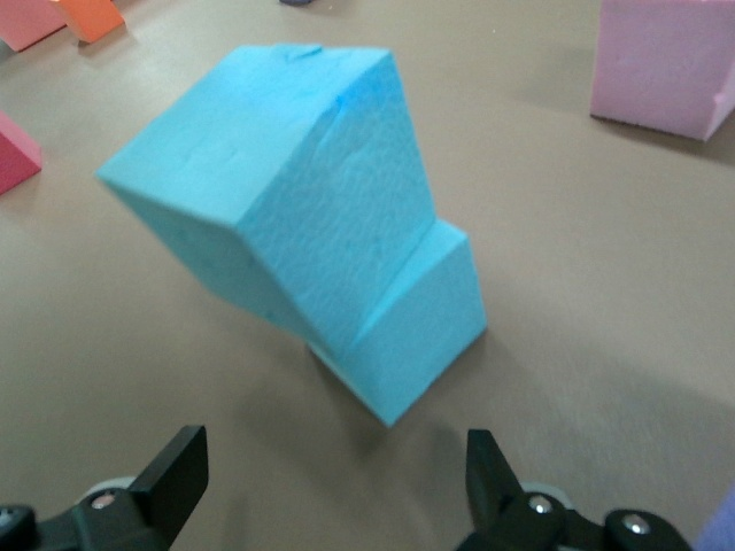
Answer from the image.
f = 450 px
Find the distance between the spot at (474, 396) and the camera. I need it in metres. 0.175 m.
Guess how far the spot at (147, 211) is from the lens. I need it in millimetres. 114 mm.
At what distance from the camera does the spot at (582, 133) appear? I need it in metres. 0.246 m.
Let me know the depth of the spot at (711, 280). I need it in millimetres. 175 mm.
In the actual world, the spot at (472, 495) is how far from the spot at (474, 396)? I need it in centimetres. 4.3 cm.
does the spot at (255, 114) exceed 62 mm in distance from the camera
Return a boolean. True
